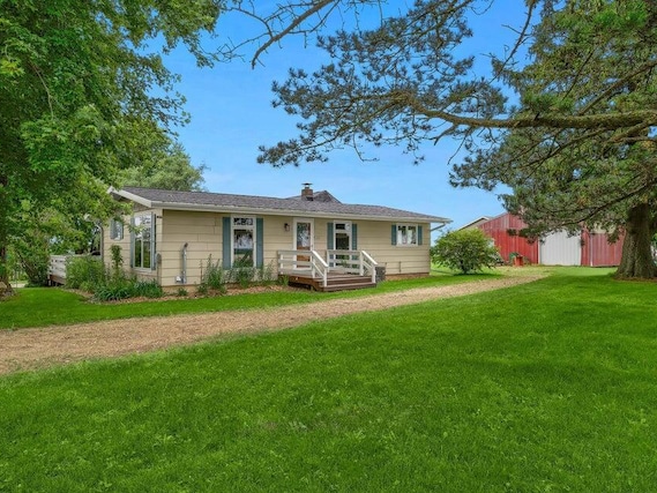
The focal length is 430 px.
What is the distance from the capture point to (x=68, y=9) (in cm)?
631

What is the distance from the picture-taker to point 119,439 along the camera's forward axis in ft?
9.52

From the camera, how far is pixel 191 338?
20.3 feet

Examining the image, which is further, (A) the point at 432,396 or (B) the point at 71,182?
(B) the point at 71,182

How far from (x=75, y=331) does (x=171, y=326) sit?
1.50 metres

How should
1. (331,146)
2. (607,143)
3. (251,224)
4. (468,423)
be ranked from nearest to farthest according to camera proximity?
(468,423)
(331,146)
(607,143)
(251,224)

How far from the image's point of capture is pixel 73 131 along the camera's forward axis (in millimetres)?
5561

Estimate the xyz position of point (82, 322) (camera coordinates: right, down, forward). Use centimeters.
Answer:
(-455, 141, 781)

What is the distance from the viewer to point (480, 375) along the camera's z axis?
4224 millimetres

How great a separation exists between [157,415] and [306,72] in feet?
13.4

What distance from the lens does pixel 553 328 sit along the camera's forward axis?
242 inches

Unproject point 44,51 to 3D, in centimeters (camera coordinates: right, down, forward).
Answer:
(-388, -267, 576)

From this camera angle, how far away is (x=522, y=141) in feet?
21.0

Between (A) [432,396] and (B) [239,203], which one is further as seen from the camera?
(B) [239,203]

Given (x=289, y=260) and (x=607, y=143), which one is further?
(x=289, y=260)

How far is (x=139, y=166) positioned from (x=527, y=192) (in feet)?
33.8

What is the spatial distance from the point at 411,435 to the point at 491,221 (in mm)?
28510

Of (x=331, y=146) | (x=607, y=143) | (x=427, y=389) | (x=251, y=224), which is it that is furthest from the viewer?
(x=251, y=224)

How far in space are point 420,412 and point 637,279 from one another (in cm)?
1301

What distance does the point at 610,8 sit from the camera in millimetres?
4164

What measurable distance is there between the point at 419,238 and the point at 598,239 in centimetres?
1301

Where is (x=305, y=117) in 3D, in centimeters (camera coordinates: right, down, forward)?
(-29, -161, 536)

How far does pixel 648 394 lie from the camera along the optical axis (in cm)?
378
